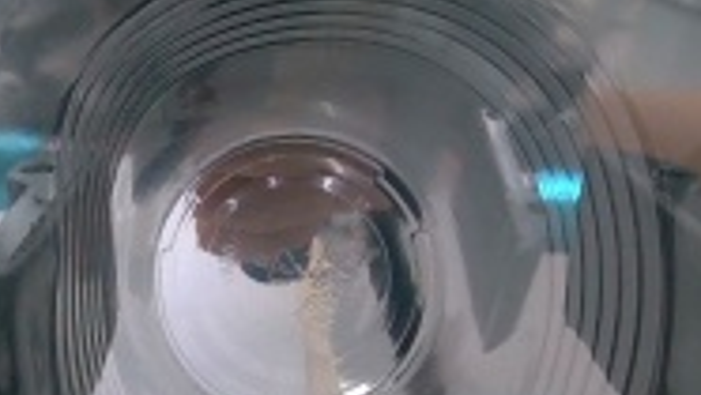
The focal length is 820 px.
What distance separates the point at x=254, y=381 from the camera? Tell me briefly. Around 120 millimetres.
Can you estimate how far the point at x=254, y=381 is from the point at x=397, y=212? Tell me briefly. It comes to 34 millimetres.
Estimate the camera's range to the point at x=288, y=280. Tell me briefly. It's about 124 millimetres away.
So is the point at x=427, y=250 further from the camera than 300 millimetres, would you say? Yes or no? no
